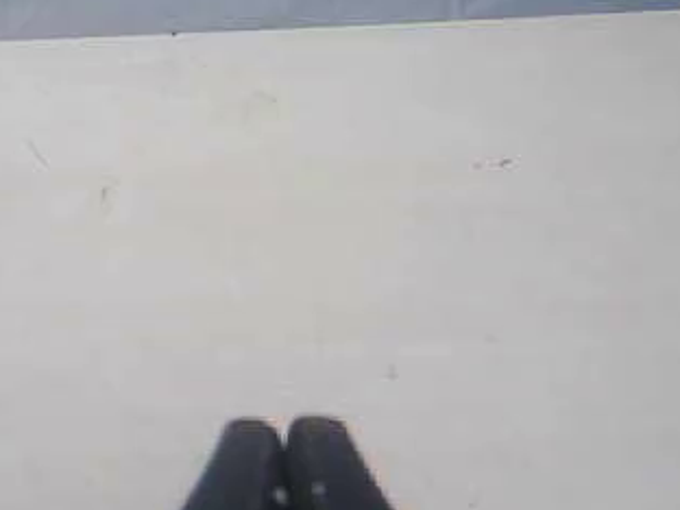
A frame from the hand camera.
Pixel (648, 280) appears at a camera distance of 0.440 m.
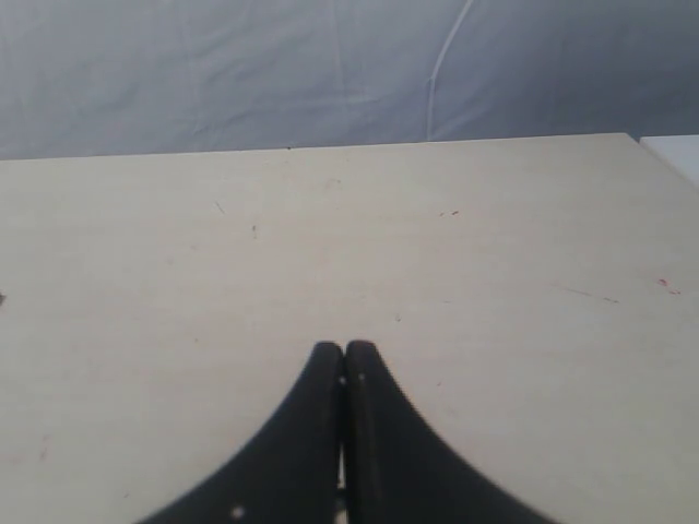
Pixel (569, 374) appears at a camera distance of 0.345 m.
